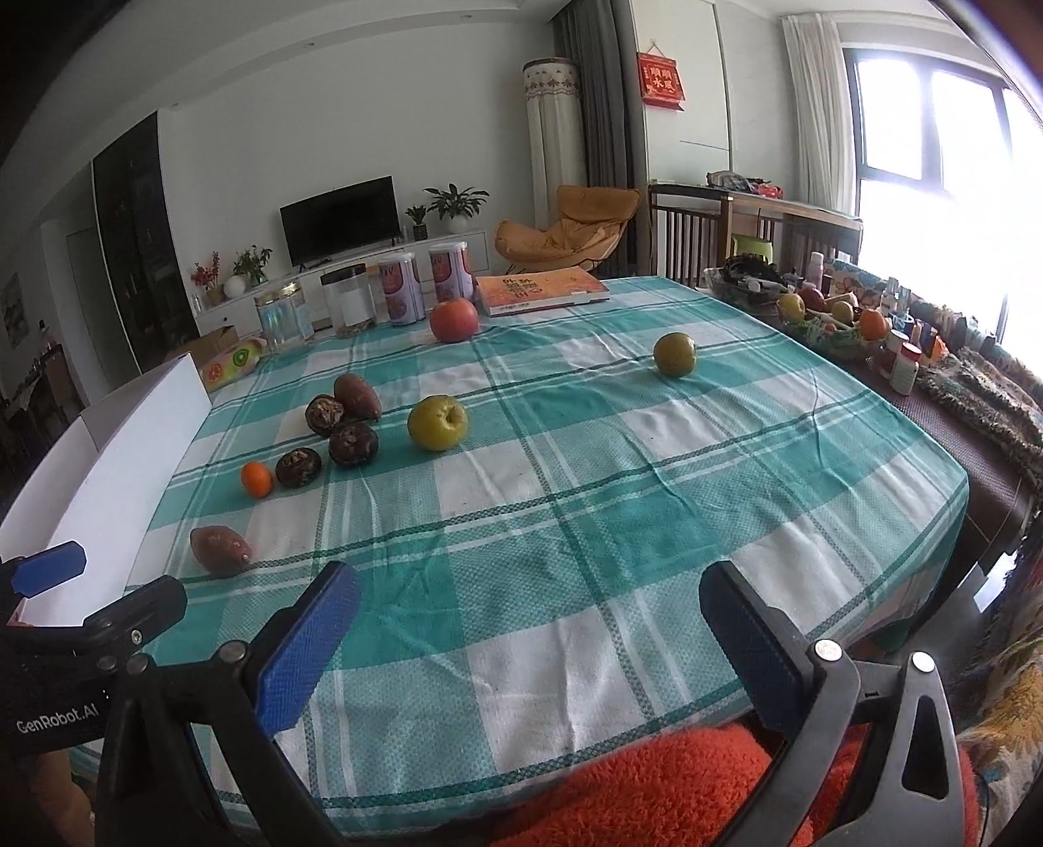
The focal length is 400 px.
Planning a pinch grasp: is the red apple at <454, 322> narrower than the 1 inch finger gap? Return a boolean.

False

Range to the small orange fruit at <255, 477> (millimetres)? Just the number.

299

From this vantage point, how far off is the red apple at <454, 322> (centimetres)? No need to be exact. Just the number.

53

